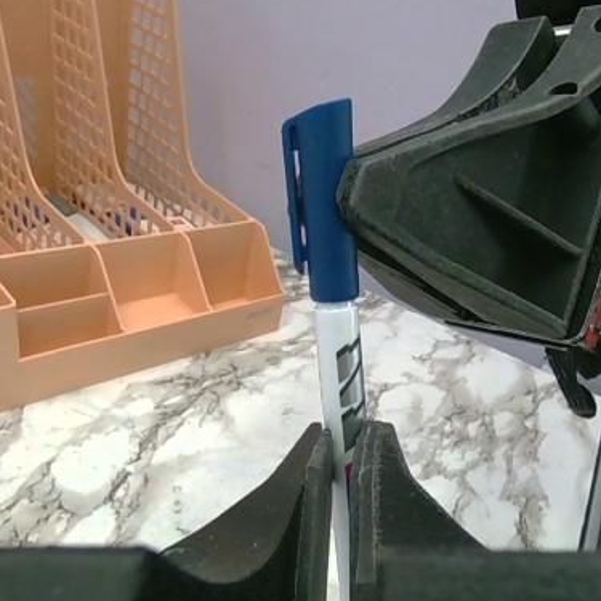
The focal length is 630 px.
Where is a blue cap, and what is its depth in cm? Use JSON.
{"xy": [319, 133], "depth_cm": 12.8}
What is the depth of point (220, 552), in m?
0.07
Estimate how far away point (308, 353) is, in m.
0.60
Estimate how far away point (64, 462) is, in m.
0.42
